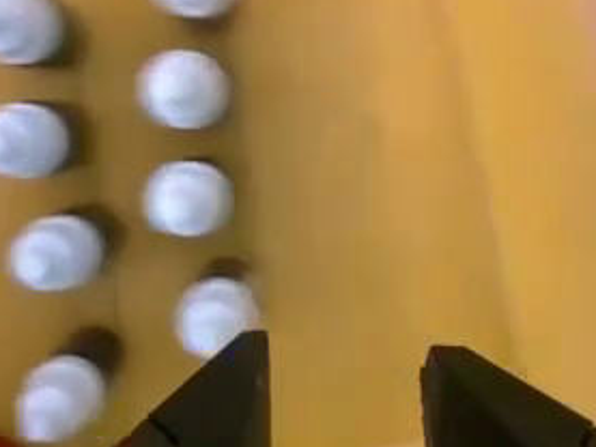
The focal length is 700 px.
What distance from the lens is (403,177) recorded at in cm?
19.9

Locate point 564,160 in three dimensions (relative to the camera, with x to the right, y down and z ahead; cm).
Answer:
(7.6, -1.8, 19.9)

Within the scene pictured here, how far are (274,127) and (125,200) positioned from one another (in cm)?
4.7

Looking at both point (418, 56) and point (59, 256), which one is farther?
point (418, 56)

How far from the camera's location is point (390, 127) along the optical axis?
0.197 meters

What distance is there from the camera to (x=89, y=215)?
7.86 inches

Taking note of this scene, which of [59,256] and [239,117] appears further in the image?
[239,117]

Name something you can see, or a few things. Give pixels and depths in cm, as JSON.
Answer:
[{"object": "yellow bin", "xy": [332, 108], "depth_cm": 19.6}]

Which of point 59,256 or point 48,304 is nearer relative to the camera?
point 59,256

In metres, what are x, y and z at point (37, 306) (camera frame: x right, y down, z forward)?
(-0.077, 0.024, 0.203)

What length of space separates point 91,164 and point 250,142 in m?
0.046

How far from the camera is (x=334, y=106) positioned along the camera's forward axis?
196mm

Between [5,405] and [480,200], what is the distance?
0.154m

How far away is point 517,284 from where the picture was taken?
20.5 cm

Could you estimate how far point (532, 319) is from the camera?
20.7 cm

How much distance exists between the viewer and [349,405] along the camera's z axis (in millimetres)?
210

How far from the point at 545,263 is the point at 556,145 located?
3.4 centimetres

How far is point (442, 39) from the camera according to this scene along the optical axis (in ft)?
0.635
